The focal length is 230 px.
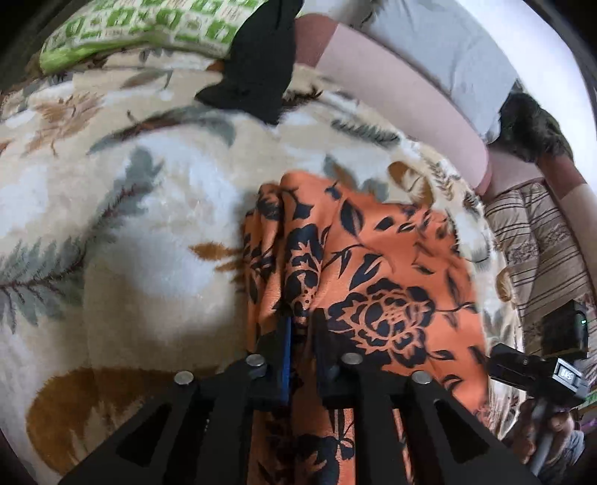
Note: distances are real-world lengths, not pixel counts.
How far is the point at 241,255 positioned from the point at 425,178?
449 millimetres

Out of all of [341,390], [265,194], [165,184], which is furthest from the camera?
[265,194]

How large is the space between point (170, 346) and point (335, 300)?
0.319 ft

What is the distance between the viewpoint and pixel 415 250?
0.170 meters

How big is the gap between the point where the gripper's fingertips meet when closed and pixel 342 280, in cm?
3.4

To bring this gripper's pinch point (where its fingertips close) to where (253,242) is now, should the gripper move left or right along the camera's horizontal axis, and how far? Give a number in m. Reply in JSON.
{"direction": "left", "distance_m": 0.029}

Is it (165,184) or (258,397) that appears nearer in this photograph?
(258,397)

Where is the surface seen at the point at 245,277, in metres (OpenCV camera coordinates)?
(-0.036, 0.014, 0.155)

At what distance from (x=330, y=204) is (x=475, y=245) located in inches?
19.17

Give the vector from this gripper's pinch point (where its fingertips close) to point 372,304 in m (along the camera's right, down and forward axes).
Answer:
(0.047, -0.006, 0.003)

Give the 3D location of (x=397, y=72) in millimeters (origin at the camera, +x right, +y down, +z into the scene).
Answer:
(245, -452, 384)

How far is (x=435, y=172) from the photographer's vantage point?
474 mm

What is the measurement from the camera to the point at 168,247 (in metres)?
0.120

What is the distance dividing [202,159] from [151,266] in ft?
0.291

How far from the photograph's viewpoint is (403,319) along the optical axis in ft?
0.434

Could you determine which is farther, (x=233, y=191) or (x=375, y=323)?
(x=233, y=191)

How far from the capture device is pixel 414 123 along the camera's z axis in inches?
17.79

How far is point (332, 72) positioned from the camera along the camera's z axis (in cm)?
37.3

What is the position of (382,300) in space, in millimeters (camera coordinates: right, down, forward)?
(53, 28, 135)

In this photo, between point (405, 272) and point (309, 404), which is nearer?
point (309, 404)

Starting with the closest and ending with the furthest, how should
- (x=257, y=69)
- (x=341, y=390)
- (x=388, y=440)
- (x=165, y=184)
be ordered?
(x=388, y=440), (x=341, y=390), (x=165, y=184), (x=257, y=69)

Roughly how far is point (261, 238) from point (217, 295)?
0.151 feet

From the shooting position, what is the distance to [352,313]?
12.9 cm

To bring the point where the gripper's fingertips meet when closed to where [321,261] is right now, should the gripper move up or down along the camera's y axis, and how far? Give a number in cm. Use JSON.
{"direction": "up", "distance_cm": 3.2}

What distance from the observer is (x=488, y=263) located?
0.433m

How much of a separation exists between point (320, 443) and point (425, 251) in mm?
166

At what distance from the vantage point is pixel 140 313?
0.097m
